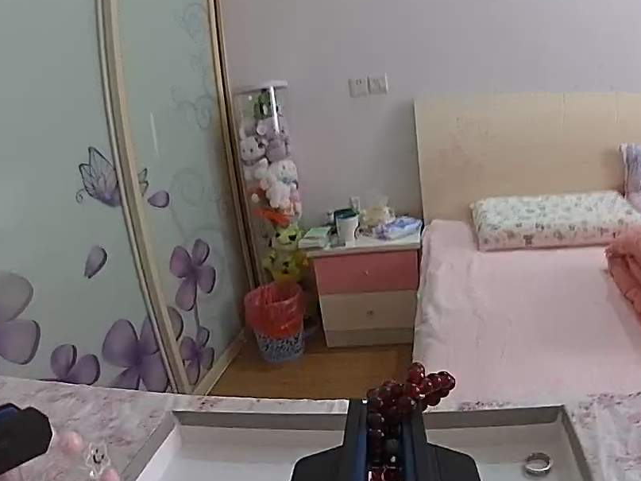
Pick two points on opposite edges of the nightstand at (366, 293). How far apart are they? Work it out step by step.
Real size ~ 46.9 cm
Opposite edges: (362, 237), (371, 344)
Size in the image = sqrt((371 - 362)**2 + (344 - 237)**2) = 107 px
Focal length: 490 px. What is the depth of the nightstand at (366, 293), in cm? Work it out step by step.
Distance = focal length * real size / size in the image = 490 * 46.9 / 107 = 214.8 cm
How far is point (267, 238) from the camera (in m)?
2.250
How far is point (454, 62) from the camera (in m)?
2.014
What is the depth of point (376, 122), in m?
2.149
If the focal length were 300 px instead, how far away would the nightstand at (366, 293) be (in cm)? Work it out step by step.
Distance = focal length * real size / size in the image = 300 * 46.9 / 107 = 131.5 cm
